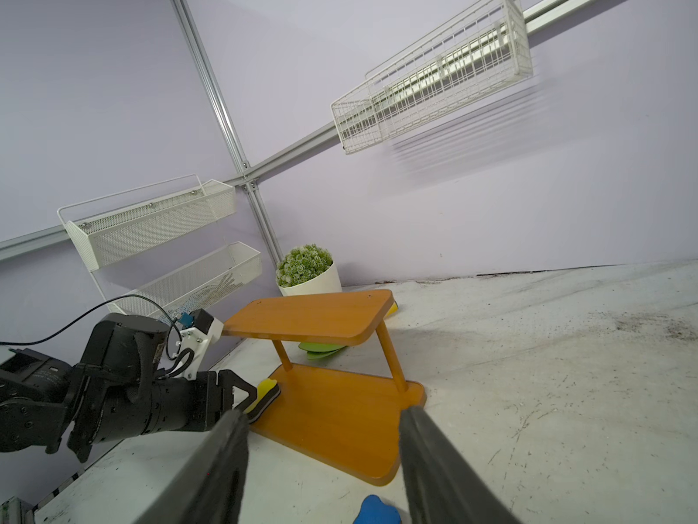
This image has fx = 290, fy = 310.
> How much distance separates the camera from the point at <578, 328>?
42.8 centimeters
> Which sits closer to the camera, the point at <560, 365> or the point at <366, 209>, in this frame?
the point at <560, 365>
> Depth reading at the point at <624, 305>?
44.0 centimeters
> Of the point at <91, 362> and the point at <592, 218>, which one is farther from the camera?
the point at <592, 218>
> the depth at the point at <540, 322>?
46.1 centimeters
